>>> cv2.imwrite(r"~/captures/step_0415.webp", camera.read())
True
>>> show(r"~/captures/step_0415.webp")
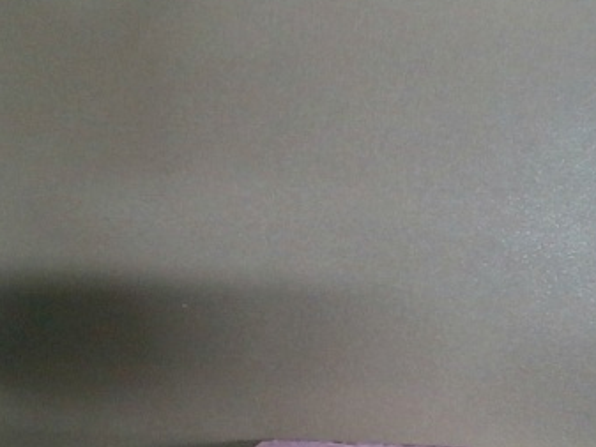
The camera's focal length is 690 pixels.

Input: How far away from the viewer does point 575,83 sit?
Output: around 192 mm
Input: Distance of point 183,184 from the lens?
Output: around 206 mm
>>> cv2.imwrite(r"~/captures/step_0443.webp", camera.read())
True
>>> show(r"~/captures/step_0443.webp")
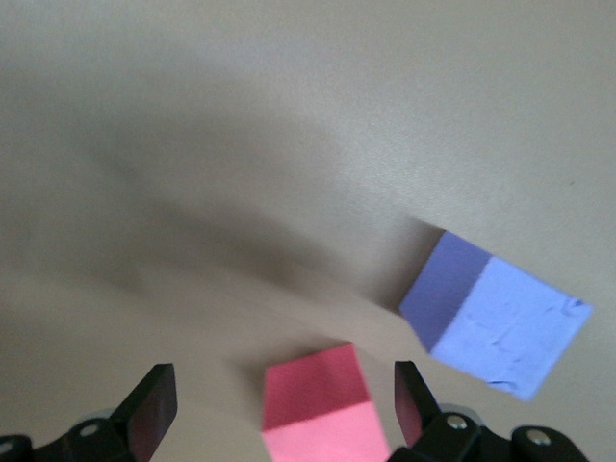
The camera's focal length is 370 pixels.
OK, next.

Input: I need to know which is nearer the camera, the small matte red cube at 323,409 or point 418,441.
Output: point 418,441
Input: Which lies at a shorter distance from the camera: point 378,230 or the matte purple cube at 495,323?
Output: the matte purple cube at 495,323
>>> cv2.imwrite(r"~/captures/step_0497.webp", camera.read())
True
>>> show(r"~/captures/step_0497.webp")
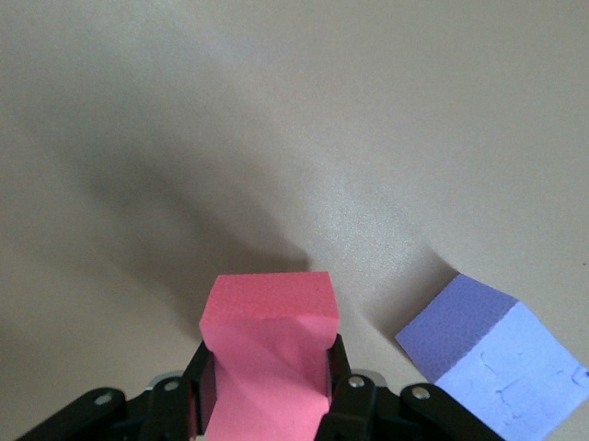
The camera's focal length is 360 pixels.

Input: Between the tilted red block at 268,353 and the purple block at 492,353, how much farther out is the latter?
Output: around 31 mm
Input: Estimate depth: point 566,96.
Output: around 217 mm
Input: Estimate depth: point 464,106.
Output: around 214 mm
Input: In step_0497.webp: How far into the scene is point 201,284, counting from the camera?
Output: around 216 mm
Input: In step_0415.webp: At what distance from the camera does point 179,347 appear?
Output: around 202 mm
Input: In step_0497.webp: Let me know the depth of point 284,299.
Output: around 148 mm
